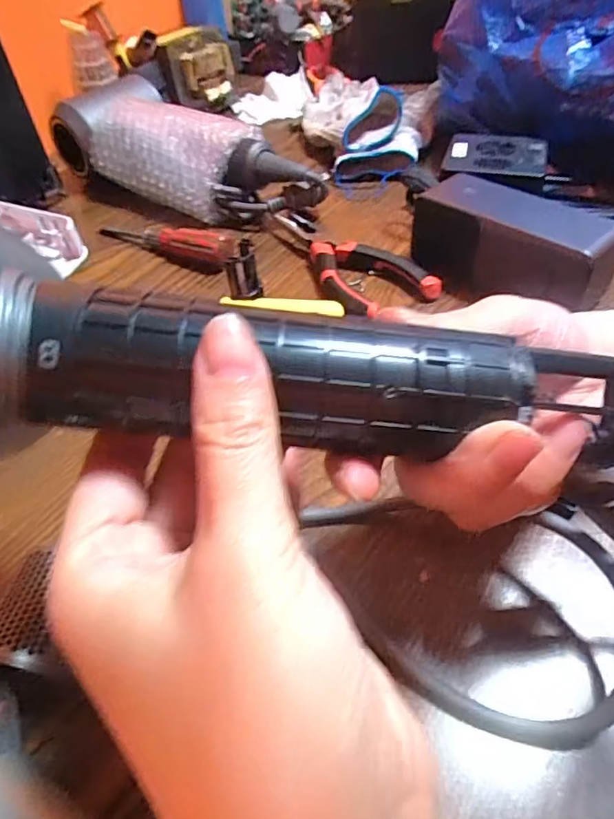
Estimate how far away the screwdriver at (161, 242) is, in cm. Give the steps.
Edges: (100, 230), (237, 249)
Actual span parallel to the image plane: about 11.1 cm
Span in the image = sqrt((237 - 100)^2 + (249 - 230)^2) = 138 px
Focal length: about 530 px
Depth = focal length * actual span / span in the image = 530 * 11.1 / 138 = 42.6 cm
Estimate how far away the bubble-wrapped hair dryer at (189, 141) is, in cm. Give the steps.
Edges: (56, 105), (316, 205)
Actual span parallel to the image plane: about 25.4 cm
Span in the image = sqrt((316 - 56)^2 + (205 - 105)^2) = 279 px
Depth = focal length * actual span / span in the image = 530 * 25.4 / 279 = 48.3 cm
